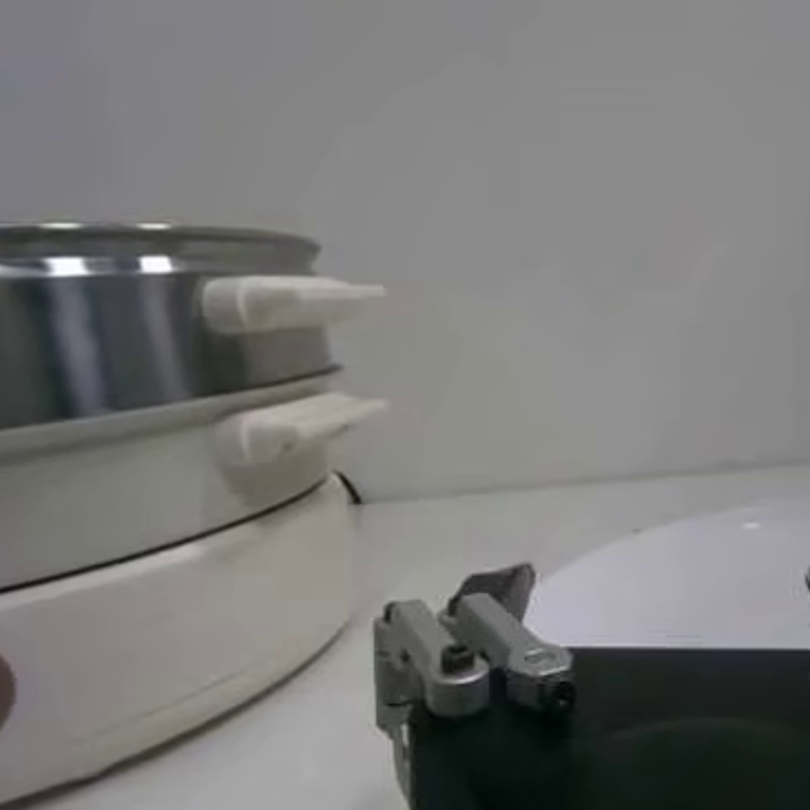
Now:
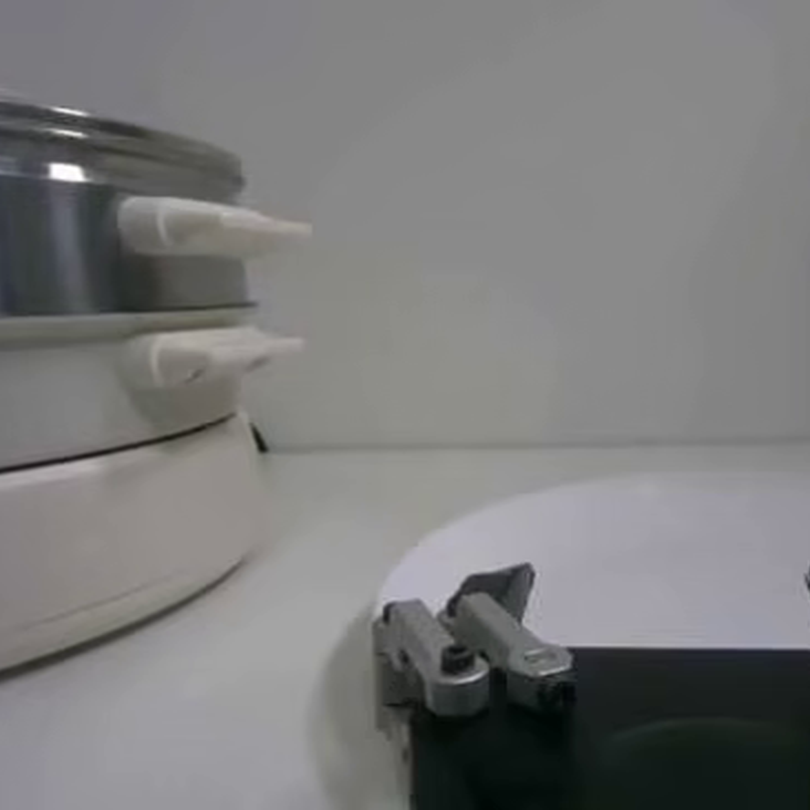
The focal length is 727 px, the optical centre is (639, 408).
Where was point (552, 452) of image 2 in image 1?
[640, 487]
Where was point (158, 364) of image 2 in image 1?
[248, 442]
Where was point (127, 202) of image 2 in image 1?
[209, 286]
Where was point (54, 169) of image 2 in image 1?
[144, 262]
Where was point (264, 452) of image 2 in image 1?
[357, 505]
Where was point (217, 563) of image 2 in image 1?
[320, 632]
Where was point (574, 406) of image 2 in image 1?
[659, 438]
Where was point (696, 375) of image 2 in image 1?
[783, 396]
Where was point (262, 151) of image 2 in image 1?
[338, 214]
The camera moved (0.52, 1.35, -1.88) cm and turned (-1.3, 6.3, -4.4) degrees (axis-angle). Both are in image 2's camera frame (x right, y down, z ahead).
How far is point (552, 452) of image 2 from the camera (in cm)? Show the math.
Match in image 1: (640, 487)
Lens distortion: small
Without the rotation = (640, 487) rotated by (1.3, -6.3, 4.4) degrees = (554, 468)
Disparity in y = 468 − 452 = 16 px
Pixels from centre = 468 − 408 = 60 px
Depth = (focal length × move down − pixels from centre × move ahead) ÷ disparity = (727 × 1.35 − 60 × (-1.88)) ÷ 16 = (981.45 − (-112.8)) ÷ 16 = 1094.25 ÷ 16 = 68.4 cm
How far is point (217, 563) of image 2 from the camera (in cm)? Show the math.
Match in image 1: (320, 632)
Lens distortion: small
Without the rotation = (320, 632) rotated by (1.3, -6.3, 4.4) degrees = (205, 597)
Disparity in y = 597 − 563 = 34 px
Pixels from centre = 597 − 408 = 189 px
Depth = (focal length × move down − pixels from centre × move ahead) ÷ disparity = (727 × 1.35 − 189 × (-1.88)) ÷ 34 = (981.45 − (-355.32)) ÷ 34 = 1336.77 ÷ 34 = 39.3 cm
